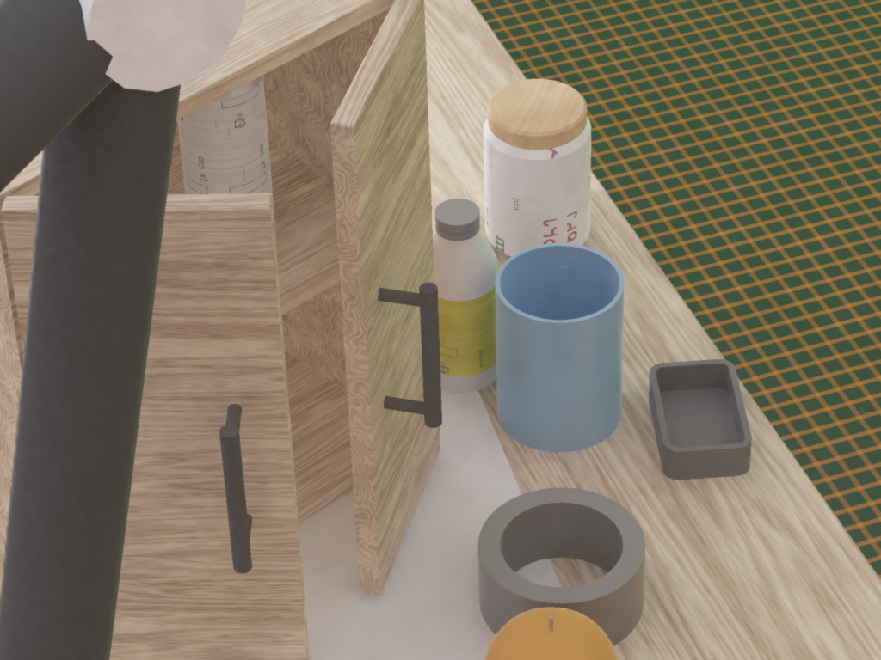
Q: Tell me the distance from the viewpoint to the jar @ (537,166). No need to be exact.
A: about 1.9m
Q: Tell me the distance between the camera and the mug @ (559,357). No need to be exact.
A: about 1.8m
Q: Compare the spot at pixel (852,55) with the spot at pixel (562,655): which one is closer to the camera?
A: the spot at pixel (562,655)
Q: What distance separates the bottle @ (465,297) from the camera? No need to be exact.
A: about 1.8m
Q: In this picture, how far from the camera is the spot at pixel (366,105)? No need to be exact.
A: about 1.5m
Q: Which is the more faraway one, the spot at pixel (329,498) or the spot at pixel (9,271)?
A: the spot at pixel (329,498)
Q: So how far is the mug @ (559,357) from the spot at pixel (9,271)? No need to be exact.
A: about 0.4m
